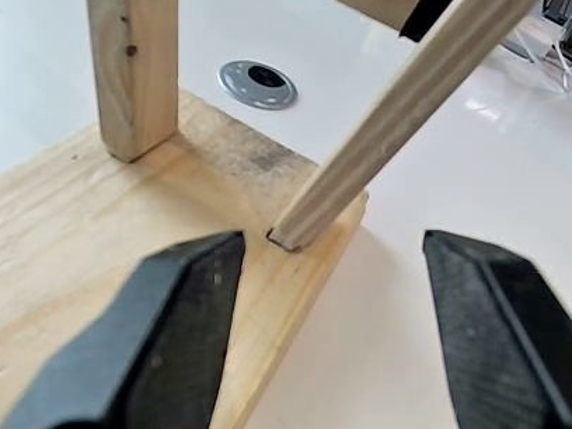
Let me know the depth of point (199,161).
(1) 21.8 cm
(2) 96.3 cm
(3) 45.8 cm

1

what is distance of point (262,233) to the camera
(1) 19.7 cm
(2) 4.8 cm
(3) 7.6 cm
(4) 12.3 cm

1

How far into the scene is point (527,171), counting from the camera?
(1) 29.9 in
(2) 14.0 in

2

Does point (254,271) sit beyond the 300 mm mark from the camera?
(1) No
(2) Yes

1

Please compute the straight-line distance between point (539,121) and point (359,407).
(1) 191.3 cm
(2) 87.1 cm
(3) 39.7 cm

3

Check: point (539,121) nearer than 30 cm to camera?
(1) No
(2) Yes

1

